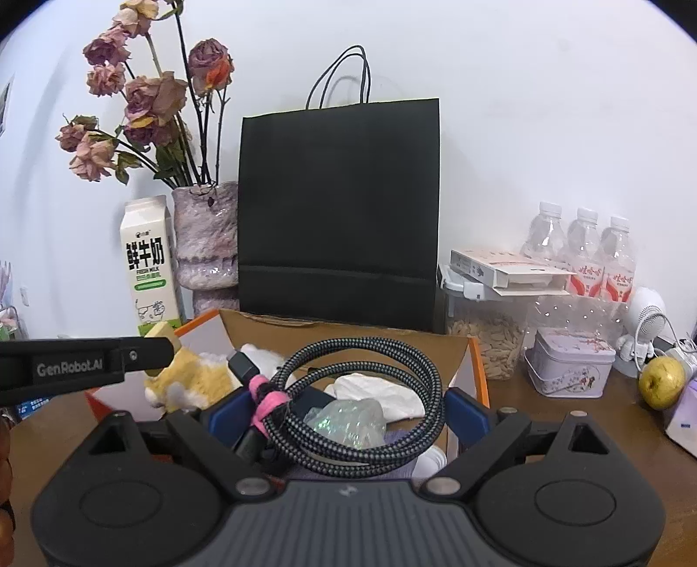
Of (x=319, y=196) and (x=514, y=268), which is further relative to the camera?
(x=319, y=196)

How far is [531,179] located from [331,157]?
28.0cm

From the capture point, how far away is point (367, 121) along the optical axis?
1.017 feet

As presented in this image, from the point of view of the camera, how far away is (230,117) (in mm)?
449

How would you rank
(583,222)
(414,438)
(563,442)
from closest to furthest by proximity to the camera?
1. (563,442)
2. (414,438)
3. (583,222)

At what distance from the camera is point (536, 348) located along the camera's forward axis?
36.3cm

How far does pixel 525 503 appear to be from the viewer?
46mm

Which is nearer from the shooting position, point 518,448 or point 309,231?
point 518,448

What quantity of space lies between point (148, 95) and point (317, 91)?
9.92 inches

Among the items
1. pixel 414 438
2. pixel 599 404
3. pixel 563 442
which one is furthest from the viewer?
pixel 599 404

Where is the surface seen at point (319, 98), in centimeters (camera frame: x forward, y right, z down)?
(40.8, -4.5, -32.4)

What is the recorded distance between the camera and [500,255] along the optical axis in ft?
1.222

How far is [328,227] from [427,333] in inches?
6.43

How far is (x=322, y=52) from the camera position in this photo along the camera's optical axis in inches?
14.87

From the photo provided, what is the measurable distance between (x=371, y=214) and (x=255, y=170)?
0.160m

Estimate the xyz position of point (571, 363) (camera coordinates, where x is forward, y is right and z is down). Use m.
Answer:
(0.311, 0.259, 0.057)

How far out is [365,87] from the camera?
389 mm

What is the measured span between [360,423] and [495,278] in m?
0.196

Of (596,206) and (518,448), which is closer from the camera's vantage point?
(518,448)

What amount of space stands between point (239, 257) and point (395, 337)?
226 mm

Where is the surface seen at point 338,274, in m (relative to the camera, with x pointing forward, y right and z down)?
(0.376, -0.013, -0.046)

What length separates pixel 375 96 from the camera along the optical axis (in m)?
0.392

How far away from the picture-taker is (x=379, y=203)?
0.336m
